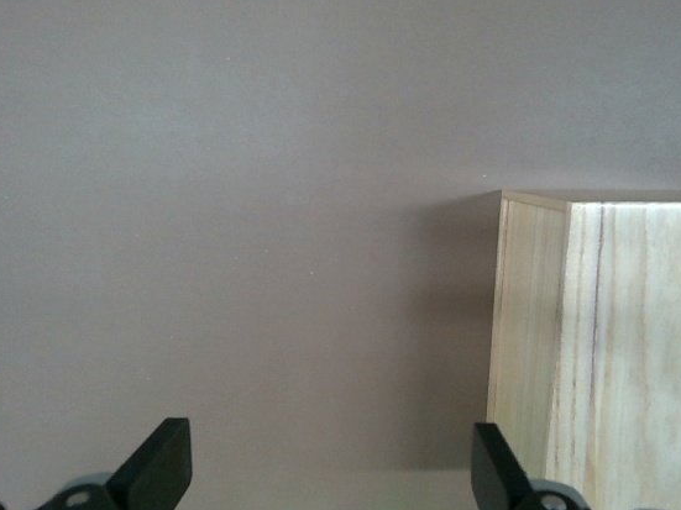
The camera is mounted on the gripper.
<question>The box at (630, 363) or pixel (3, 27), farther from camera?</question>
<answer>Pixel (3, 27)</answer>
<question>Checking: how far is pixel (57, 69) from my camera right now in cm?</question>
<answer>60.9cm</answer>
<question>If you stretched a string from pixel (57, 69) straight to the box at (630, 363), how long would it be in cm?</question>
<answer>72.7cm</answer>
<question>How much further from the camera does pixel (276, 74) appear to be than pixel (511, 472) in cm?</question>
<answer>48.7cm</answer>
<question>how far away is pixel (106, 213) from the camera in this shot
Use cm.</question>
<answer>63.9cm</answer>
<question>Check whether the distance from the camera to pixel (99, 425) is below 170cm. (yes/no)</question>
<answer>Yes</answer>
